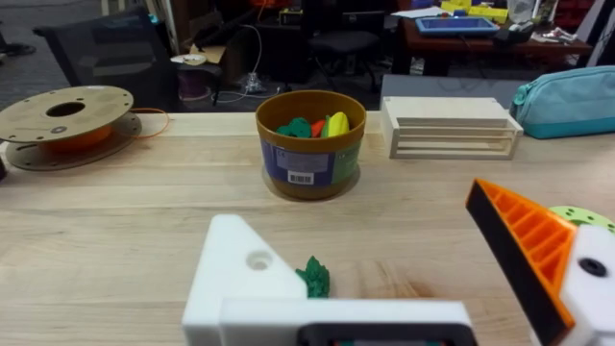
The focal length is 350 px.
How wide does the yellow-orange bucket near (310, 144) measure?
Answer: 12.0 centimeters
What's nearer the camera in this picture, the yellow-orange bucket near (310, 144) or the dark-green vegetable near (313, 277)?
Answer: The dark-green vegetable
